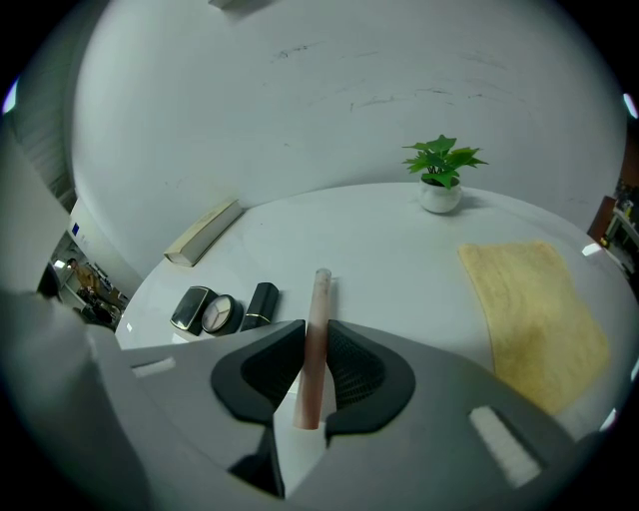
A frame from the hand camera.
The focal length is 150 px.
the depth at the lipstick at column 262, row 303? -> 13.3 cm
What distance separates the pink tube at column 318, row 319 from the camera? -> 11.6 cm
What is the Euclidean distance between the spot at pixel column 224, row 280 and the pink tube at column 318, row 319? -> 17.4 cm
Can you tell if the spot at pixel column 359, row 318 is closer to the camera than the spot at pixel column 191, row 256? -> yes
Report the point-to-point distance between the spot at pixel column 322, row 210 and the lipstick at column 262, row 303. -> 19.9 cm
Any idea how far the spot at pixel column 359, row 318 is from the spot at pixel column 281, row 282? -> 9.9 cm
